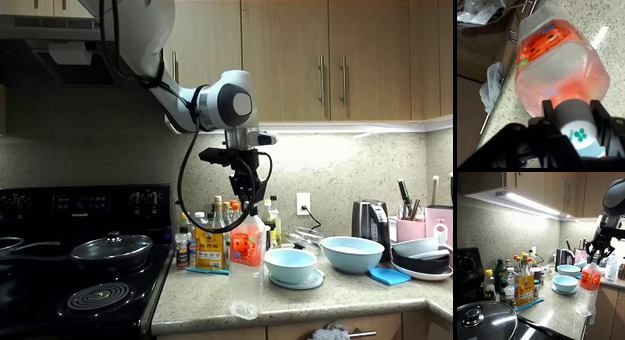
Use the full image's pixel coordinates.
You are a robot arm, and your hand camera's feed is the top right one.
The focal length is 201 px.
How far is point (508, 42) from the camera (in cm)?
83.1
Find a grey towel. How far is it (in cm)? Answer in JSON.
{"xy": [492, 86], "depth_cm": 55.2}
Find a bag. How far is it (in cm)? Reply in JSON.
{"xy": [477, 10], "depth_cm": 73.0}
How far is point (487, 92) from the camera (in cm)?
58.5
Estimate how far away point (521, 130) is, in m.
0.122
